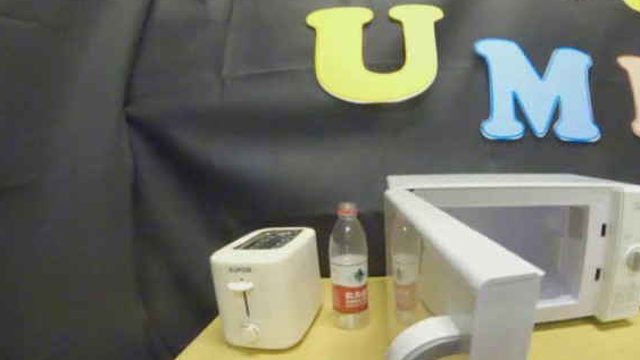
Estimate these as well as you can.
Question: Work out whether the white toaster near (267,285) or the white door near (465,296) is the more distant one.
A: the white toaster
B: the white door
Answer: A

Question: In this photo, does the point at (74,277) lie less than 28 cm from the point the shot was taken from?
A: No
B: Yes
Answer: A

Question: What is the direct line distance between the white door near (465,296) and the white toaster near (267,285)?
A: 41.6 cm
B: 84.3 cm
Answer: A

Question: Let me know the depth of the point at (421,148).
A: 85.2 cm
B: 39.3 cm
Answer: A

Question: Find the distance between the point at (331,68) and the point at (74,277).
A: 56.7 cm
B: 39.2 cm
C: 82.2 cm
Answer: C

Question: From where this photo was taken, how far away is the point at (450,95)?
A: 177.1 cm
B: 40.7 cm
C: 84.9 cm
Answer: C

